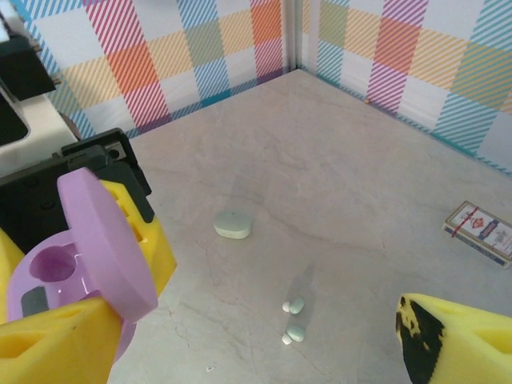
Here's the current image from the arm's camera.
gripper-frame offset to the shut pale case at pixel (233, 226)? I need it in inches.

1.2in left, 7.1in down, 13.1in forward.

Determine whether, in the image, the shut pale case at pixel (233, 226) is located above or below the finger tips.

Above.

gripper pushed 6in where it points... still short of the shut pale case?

Yes.

